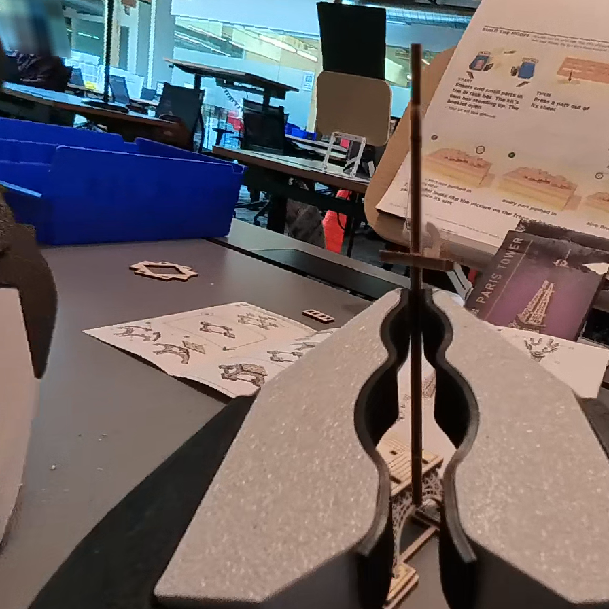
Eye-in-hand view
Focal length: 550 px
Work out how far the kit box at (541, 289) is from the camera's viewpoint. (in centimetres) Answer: 40.7
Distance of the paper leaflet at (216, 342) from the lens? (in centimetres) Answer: 44.5
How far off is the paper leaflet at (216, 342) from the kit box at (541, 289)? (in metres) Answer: 0.258
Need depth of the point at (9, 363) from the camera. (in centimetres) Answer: 24.4
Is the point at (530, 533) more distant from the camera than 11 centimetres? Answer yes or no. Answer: No.
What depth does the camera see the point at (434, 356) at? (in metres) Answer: 0.118
